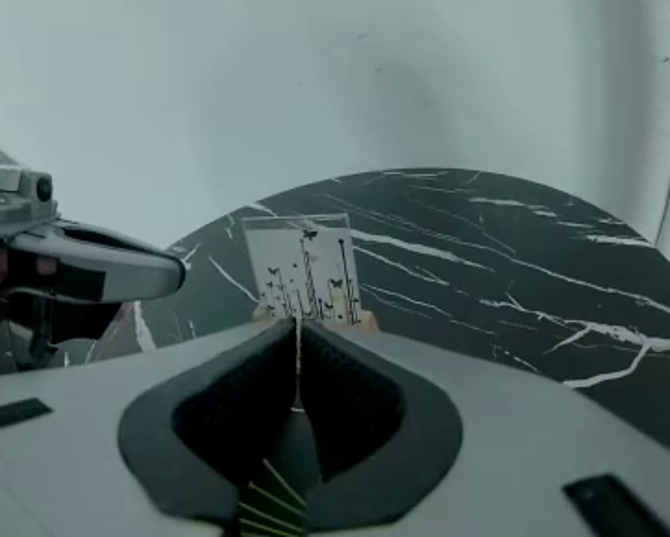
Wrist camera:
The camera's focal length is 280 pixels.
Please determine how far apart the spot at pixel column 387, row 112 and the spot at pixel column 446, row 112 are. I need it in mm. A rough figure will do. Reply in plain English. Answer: The spot at pixel column 446, row 112 lies at a distance from the spot at pixel column 387, row 112 of about 128 millimetres.
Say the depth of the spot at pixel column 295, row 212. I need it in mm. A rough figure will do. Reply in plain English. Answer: The spot at pixel column 295, row 212 appears at a camera distance of 530 millimetres.
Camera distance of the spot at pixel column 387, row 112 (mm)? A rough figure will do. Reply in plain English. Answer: Measured from the camera, the spot at pixel column 387, row 112 is 517 millimetres away.
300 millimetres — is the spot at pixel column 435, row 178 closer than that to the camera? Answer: no
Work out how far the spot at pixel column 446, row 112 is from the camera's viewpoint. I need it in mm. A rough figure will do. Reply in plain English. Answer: The distance between the lens and the spot at pixel column 446, row 112 is 510 millimetres.
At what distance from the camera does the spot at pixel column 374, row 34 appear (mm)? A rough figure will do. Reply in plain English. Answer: Seen from the camera, the spot at pixel column 374, row 34 lies at a depth of 421 millimetres.
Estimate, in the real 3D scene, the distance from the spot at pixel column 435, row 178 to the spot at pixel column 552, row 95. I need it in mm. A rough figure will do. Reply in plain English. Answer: A string stretched from the spot at pixel column 435, row 178 to the spot at pixel column 552, row 95 would measure 369 millimetres.
